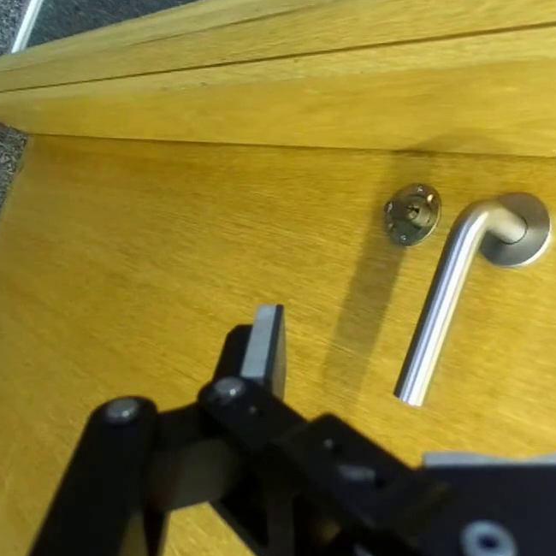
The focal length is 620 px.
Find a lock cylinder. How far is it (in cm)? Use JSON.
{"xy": [413, 215], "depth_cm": 42.5}
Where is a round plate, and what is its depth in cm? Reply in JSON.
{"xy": [534, 234], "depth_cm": 36.7}
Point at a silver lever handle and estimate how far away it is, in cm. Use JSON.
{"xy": [441, 312], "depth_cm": 33.6}
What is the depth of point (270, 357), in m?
0.128
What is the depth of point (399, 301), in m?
0.432
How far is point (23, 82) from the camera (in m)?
0.824
